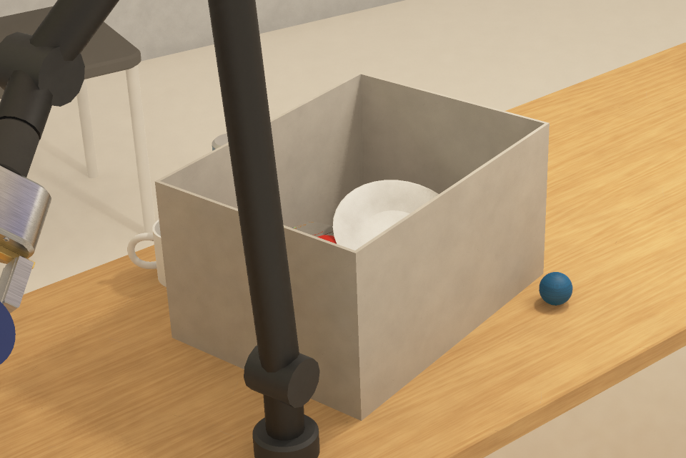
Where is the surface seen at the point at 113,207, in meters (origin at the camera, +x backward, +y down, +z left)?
(-3.444, -0.052, 0.561)

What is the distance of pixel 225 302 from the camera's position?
1.67 m

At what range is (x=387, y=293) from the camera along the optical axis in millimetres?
1571

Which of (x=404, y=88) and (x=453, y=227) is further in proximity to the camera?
(x=404, y=88)

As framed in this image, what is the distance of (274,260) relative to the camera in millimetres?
1400

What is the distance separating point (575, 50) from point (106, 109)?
4.627ft

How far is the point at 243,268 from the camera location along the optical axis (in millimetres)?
1624

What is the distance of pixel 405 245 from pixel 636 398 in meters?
1.25

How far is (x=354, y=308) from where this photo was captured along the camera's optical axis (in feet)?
5.03

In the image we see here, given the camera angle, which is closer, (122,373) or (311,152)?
(122,373)

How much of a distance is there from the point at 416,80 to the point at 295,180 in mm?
2250

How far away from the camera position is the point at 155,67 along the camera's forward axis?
13.891ft

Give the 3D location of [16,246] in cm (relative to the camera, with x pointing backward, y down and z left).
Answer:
(-116.0, 1.4, 27.0)

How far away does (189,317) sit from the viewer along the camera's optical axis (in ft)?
5.67

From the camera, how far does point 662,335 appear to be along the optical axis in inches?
68.24

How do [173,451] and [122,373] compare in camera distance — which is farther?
[122,373]

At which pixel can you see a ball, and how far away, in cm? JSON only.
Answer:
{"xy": [555, 288], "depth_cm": 177.7}

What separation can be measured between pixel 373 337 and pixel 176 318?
29.8 cm
